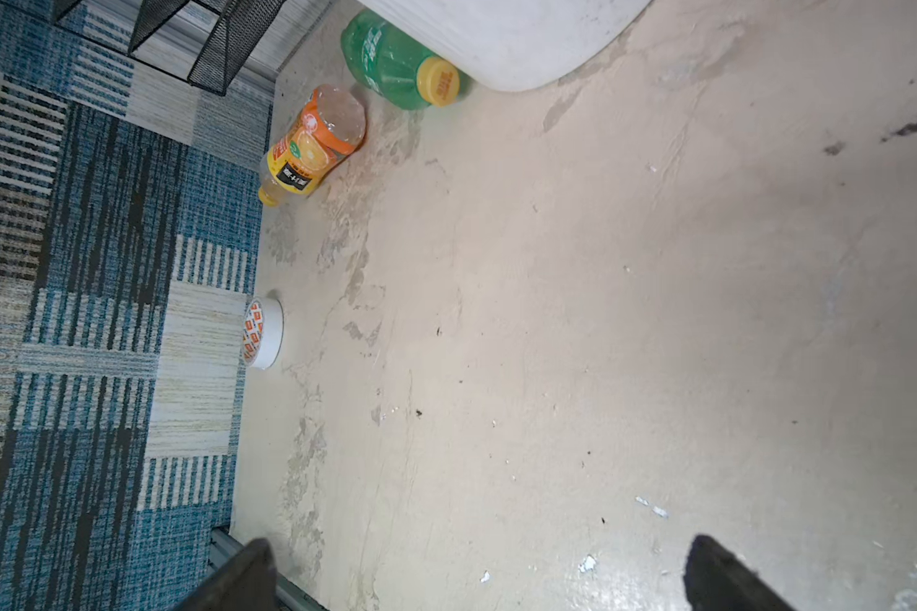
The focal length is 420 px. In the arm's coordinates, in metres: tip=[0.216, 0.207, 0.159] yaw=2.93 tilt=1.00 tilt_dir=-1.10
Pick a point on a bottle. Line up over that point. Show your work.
Bottle: pixel (326, 134)
Where the gripper would land: (690, 502)
Offset right in the picture ≈ -0.289 m
Offset up in the picture ≈ 0.306 m
Picture right, in the arm's axes = (cos(yaw), sin(yaw)) = (cos(2.93), sin(2.93)) = (-0.978, 0.210)
Picture up, in the arm's axes = (-sin(yaw), cos(yaw)) = (-0.210, -0.978)
Move = offset right × picture right + offset up × picture up = -0.289 × (-0.978, 0.210) + 0.306 × (-0.210, -0.978) = (0.218, -0.360) m
New position = tip + move = (0.216, 0.207) + (0.218, -0.360) = (0.434, -0.153) m
Distance to move = √(0.218² + (-0.360)²) = 0.421 m
Already lined up (within 0.02 m)? 0.421 ≥ 0.02, so no
